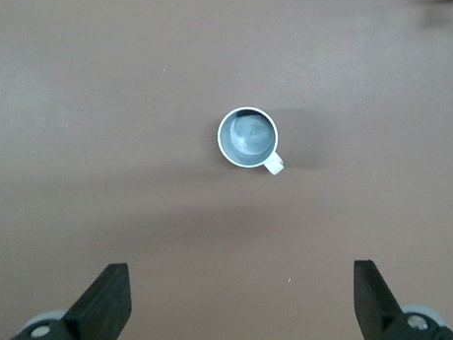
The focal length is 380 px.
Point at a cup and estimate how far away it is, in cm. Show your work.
Location: (247, 131)
Opposite edges: (220, 148), (277, 137)
Apparent span = √((277 − 220)² + (148 − 137)²) = 58 px
Physical span ≈ 9.2 cm
Distance = focal length × physical span / apparent span = 380 × 9.2 / 58 = 60.3 cm
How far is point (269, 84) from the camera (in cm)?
60.9
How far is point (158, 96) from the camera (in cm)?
61.6
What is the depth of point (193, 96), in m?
0.614
